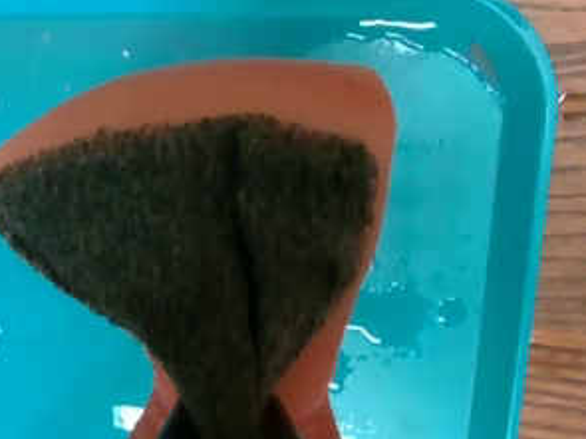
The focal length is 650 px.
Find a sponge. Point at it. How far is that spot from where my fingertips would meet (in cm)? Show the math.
Where the fingertips would meet: pixel (225, 428), depth: about 9.5 cm
Sponge: pixel (189, 223), depth: about 7.9 cm
Ahead = object depth - fingertip depth = 7.9 - 9.5 = -1.6 cm
Right of the fingertips: about -0.4 cm
Down from the fingertips: about -3.1 cm
Straight-line distance = sqrt(ahead^2 + right^2 + down^2) = sqrt((-1.6)^2 + (-0.4)^2 + (-3.1)^2) = 3.5 cm
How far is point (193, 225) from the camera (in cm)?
7.9
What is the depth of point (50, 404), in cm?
28.9
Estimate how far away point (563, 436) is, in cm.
26.2
